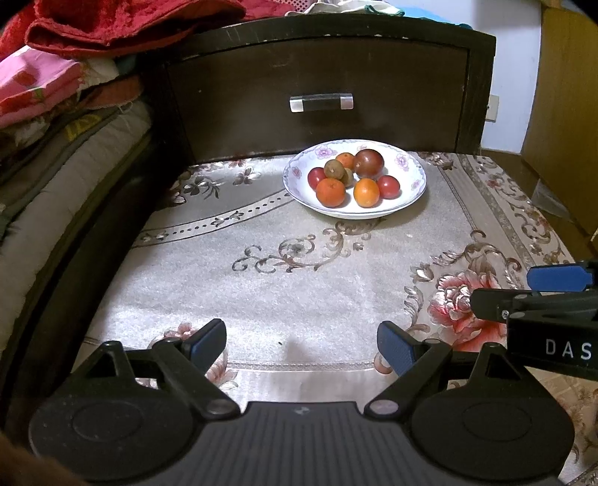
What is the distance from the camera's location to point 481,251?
259 mm

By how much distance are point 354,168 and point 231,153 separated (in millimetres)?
209

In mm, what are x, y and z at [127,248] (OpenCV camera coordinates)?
(-233, -14, 322)

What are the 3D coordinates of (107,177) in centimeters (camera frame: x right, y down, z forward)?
(-26.3, -11.2, 29.9)

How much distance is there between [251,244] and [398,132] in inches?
11.21

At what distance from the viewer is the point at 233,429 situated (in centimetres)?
5.2

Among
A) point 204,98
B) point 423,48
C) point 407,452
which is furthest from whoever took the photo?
point 204,98

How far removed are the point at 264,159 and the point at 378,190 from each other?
0.204 m

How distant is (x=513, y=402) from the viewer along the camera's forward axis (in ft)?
0.163

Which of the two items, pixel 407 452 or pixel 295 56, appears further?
pixel 295 56

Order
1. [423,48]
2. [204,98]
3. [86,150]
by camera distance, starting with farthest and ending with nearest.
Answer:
[204,98] > [423,48] > [86,150]

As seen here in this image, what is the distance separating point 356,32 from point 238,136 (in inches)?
9.50

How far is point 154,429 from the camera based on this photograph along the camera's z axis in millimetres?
47

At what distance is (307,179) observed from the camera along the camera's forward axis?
1.118ft

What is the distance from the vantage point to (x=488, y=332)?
0.649 ft

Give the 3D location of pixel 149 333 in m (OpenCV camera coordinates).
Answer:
(-0.146, 0.072, 0.233)

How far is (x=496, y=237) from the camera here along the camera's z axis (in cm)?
26.9

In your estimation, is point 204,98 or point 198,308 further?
point 204,98

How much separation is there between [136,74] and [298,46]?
254 millimetres

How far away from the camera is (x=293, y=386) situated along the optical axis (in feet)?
0.643

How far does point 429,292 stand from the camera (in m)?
0.238

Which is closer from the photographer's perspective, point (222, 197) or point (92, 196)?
point (92, 196)

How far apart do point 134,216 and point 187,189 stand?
96 millimetres
